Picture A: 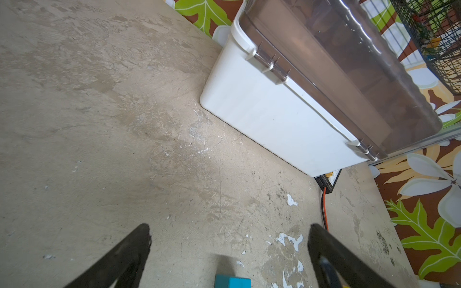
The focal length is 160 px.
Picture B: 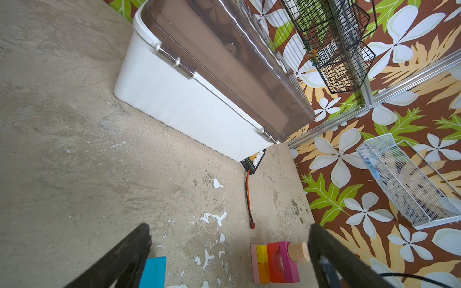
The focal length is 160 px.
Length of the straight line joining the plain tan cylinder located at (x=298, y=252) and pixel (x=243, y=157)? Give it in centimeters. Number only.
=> 21.4
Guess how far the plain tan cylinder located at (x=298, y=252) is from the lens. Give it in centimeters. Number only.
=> 29.3
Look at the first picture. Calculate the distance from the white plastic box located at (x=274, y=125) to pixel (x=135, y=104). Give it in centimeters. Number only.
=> 21.2
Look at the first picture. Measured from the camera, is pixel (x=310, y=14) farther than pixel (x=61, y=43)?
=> no
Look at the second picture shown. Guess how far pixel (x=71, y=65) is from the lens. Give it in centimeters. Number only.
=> 24.1
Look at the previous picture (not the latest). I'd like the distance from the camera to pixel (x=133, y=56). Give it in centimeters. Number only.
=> 25.4
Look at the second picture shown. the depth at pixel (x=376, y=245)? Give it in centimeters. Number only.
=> 57.8
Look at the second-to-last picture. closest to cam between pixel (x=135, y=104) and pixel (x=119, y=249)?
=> pixel (x=119, y=249)
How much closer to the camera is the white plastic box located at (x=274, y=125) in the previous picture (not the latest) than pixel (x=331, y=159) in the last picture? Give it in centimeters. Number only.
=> 50.6
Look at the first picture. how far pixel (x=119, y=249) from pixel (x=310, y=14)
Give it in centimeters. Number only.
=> 23.5
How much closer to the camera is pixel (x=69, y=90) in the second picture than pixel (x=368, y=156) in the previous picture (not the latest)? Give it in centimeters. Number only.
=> 4.5
